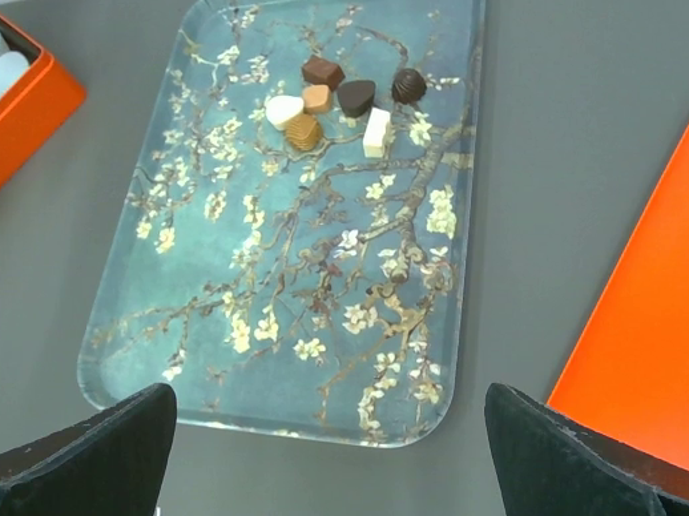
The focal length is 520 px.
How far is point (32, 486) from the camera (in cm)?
8.0
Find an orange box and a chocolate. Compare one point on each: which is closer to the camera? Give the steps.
Orange box: at (12, 129), depth ~ 53.1 cm
Chocolate: at (355, 93), depth ~ 44.5 cm
Comparison: 44.5 < 53.1
Answer: chocolate
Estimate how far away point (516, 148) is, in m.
0.409
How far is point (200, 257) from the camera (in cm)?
45.0
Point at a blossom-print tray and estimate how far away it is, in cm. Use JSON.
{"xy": [283, 282], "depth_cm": 42.0}
